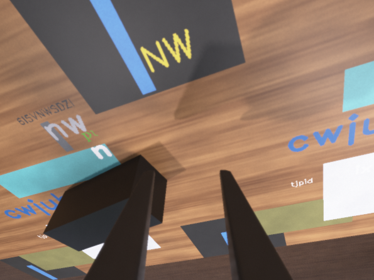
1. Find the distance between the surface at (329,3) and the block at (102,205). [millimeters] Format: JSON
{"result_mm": 168}
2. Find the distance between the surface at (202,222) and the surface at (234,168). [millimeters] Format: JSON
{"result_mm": 82}
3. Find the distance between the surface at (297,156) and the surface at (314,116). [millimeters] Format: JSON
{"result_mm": 35}
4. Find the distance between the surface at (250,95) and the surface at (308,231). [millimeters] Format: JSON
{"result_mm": 179}
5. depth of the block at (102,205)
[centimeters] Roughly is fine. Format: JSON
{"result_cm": 15}
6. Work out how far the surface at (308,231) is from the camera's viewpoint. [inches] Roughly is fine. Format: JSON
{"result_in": 9}
